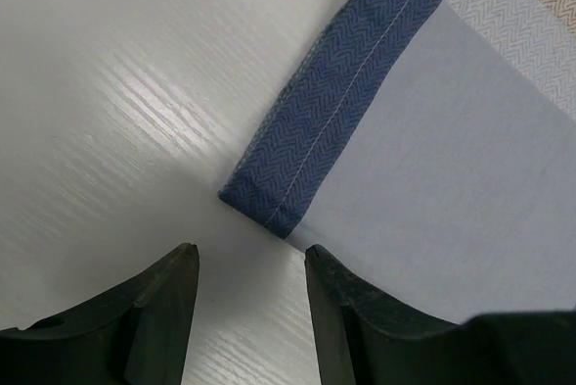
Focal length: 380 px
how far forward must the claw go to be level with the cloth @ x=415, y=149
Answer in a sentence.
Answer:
The forward offset of the cloth @ x=415, y=149 from the gripper's fingertips along the gripper's pointing direction is 4.7 cm.
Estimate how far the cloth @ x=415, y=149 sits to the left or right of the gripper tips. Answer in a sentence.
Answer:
Taken left-right from the claw, the cloth @ x=415, y=149 is located 7.2 cm to the right.
